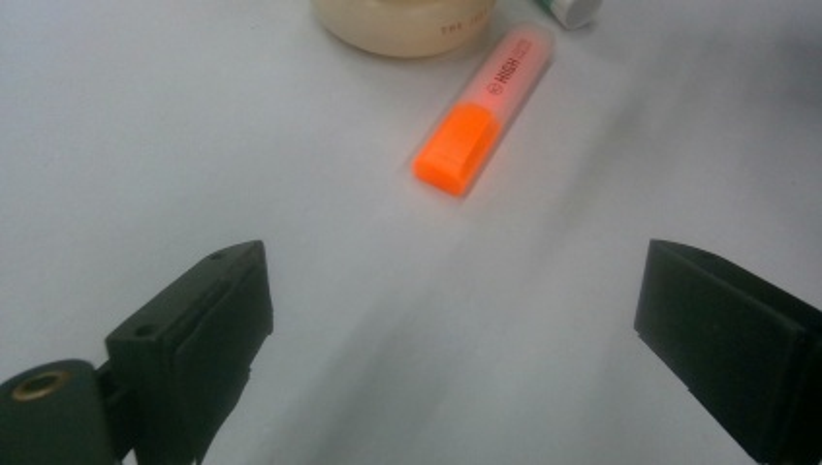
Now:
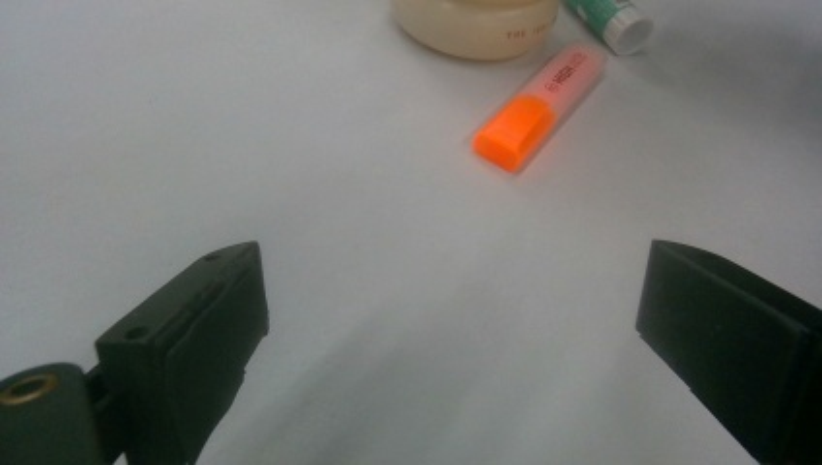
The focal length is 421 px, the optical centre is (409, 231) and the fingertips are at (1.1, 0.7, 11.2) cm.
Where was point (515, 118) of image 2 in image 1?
[455, 136]
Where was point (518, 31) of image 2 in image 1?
[454, 25]
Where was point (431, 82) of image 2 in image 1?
[364, 92]
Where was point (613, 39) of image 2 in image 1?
[561, 12]
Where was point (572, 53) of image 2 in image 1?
[516, 40]
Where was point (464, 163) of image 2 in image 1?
[406, 192]
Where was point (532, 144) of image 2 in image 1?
[477, 161]
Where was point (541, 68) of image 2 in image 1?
[484, 62]
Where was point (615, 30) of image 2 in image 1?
[562, 2]
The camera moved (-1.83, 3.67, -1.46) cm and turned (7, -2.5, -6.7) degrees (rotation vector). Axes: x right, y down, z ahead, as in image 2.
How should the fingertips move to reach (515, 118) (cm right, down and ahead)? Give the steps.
Same point in image 1: (455, 136)
Lens distortion: small
Corrected for the turn = (455, 136) rotated by (-7, 2.5, 6.7) degrees = (480, 195)
Disparity in y = 195 - 118 = 77 px
Pixels from centre = 195 - 231 = -36 px
Depth = (focal length · move down - pixels from centre · move ahead) / disparity = (421 · 3.67 - (-36) · (-1.46)) / 77 = (1545.07 - 52.56) / 77 = 1492.51 / 77 = 19.4 cm
Right of the camera = (x - centre x) · depth / focal length = (515 - 409) · 19.4 / 421 = 4.9 cm
Down from the camera = (y - centre y) · depth / focal length = (118 - 231) · 19.4 / 421 = -5.2 cm
From the fingertips = (right, down, depth) - fingertips = (4.9, -5.2, 19.4) - (1.1, 0.7, 11.2) = (3.8, -5.9, 8.2) cm
If I closed now, would that point be between the fingertips? no
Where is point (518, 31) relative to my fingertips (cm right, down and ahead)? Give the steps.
Same point in image 1: (454, 25)
Lens distortion: small
Corrected for the turn = (454, 25) rotated by (-7, 2.5, 6.7) degrees = (490, 91)
Disparity in y = 91 - 31 = 60 px
Pixels from centre = 91 - 231 = -140 px
Depth = (focal length · move down - pixels from centre · move ahead) / disparity = (421 · 3.67 - (-140) · (-1.46)) / 60 = (1545.07 - 204.4) / 60 = 1340.67 / 60 = 22.3 cm
Right of the camera = (x - centre x) · depth / focal length = (518 - 409) · 22.3 / 421 = 5.8 cm
Down from the camera = (y - centre y) · depth / focal length = (31 - 231) · 22.3 / 421 = -10.6 cm
From the fingertips = (right, down, depth) - fingertips = (5.8, -10.6, 22.3) - (1.1, 0.7, 11.2) = (4.7, -11.3, 11.1) cm
If I closed now, would that point be between the fingertips? no
